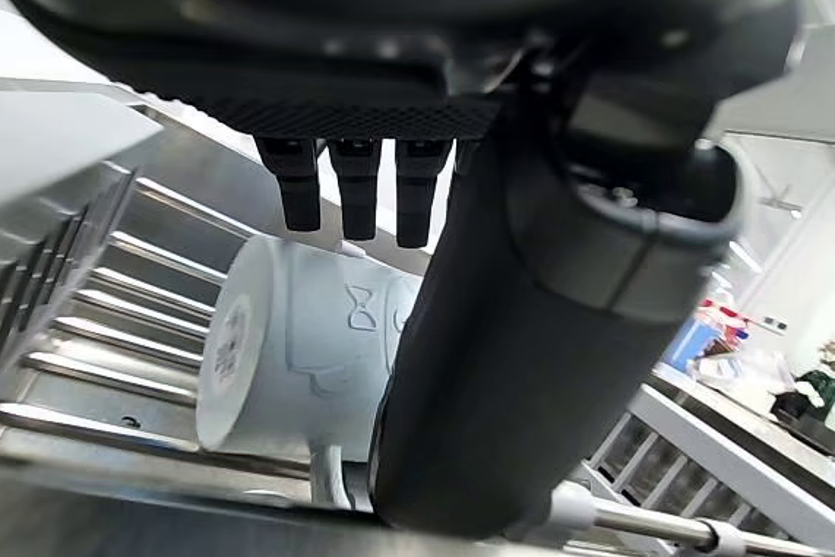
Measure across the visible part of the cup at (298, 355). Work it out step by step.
True size ≈ 5.2 cm
Endpoints: (268, 456), (330, 252)
Apparent size = √((330 − 268)² + (456 − 252)²) = 213 px
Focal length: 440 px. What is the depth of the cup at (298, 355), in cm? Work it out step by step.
Depth = focal length × true size / apparent size = 440 × 5.2 / 213 = 10.7 cm
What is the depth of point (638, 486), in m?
0.282
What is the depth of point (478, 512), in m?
0.070
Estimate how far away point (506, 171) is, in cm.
5.2
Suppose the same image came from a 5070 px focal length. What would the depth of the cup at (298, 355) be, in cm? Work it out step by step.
Depth = focal length × true size / apparent size = 5070 × 5.2 / 213 = 123.8 cm
